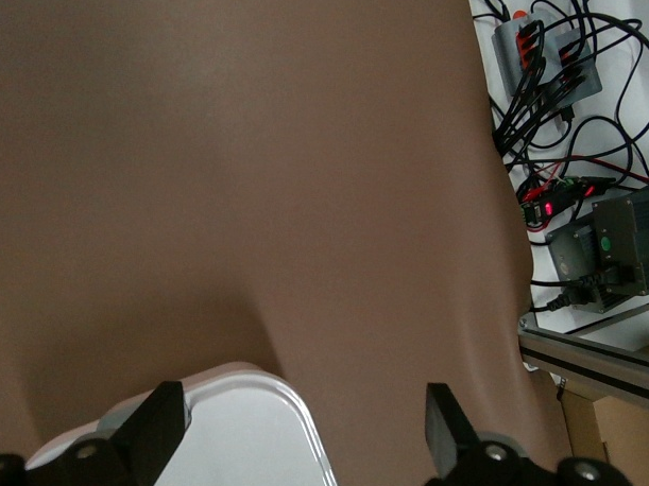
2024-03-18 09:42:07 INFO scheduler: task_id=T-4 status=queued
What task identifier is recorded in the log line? T-4
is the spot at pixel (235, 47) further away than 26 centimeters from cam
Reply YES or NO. YES
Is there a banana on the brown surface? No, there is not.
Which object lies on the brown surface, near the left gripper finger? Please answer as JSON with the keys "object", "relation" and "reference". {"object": "white item with a rounded rim", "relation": "on", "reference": "brown surface"}
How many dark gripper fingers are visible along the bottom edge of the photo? Two dark gripper fingers are visible.
